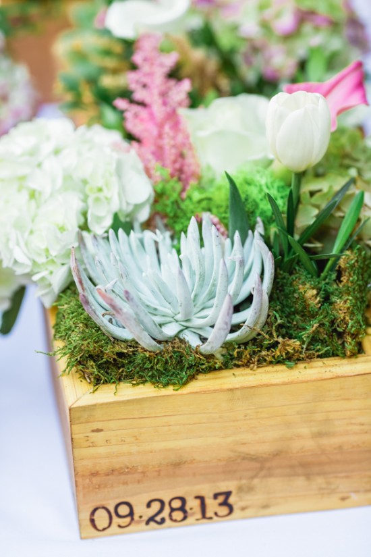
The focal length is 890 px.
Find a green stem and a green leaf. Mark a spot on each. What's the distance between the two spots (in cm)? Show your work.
Green stem: pixel (296, 189), depth ~ 58.7 cm
Green leaf: pixel (347, 227), depth ~ 58.7 cm
Offset in the image plane ~ 4.2 cm
Depth offset = 58.7 - 58.7 = 0.0 cm
Total distance = sqrt(offset in the image plane**2 + depth offset**2) = sqrt(4.2**2 + 0.0**2) = 4.2 cm
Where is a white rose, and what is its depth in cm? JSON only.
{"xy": [230, 131], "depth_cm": 64.0}
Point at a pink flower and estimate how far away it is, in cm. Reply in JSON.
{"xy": [158, 113], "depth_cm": 66.3}
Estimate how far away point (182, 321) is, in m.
0.56
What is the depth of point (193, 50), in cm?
89.3
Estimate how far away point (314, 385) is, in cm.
55.0
